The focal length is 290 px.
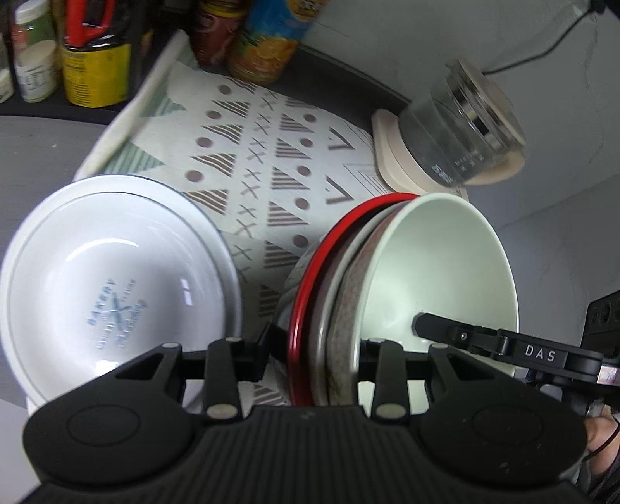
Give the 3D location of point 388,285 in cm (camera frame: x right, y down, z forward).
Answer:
(5.5, 1.8, 18.5)

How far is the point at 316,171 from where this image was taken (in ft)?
1.149

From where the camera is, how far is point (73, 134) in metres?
0.218

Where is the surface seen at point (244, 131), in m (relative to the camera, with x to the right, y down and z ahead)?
(-0.073, -0.151, 0.316)

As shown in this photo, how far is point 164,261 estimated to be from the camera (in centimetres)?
22.0

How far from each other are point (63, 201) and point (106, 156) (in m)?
0.067

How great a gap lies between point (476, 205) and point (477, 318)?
81.2 centimetres

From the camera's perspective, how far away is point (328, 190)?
350mm

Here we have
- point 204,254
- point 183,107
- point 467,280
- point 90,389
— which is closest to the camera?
point 90,389

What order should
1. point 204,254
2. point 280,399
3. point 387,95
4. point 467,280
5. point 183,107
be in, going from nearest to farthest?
point 467,280 → point 204,254 → point 280,399 → point 183,107 → point 387,95

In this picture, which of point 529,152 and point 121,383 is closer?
point 121,383

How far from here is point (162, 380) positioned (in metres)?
0.069

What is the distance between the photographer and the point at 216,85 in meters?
0.312

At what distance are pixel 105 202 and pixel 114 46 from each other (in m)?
0.146

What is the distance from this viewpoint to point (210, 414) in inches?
2.33

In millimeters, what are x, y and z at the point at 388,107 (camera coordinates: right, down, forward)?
(147, -267, 450)

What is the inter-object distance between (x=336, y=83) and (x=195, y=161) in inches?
10.84

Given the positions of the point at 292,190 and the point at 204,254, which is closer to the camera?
the point at 204,254

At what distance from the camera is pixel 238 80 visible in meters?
0.328

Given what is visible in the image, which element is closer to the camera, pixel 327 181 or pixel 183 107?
pixel 183 107

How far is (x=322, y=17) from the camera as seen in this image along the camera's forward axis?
12.38 inches

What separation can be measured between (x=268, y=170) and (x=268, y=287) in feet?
0.443

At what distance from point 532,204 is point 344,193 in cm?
85.9
